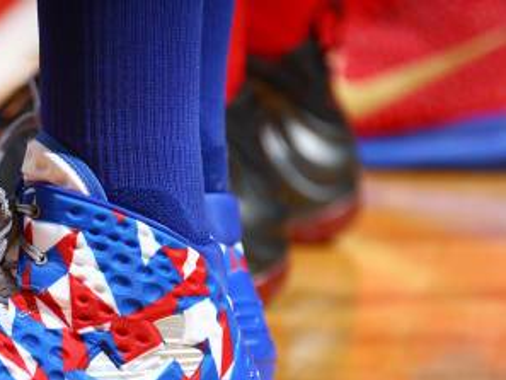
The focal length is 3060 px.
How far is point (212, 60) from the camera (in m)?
1.68
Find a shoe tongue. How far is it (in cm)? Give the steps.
Pixel: (58, 169)
Endpoints: (26, 150), (106, 195)
Size in the image = √((106 − 26)² + (195 − 150)²) = 92 px
Physical size ≈ 4.5 cm
Depth = focal length × physical size ÷ size in the image = 3060 × 4.5 ÷ 92 = 149.7 cm
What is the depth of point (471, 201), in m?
2.26
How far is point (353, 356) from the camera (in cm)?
182.1
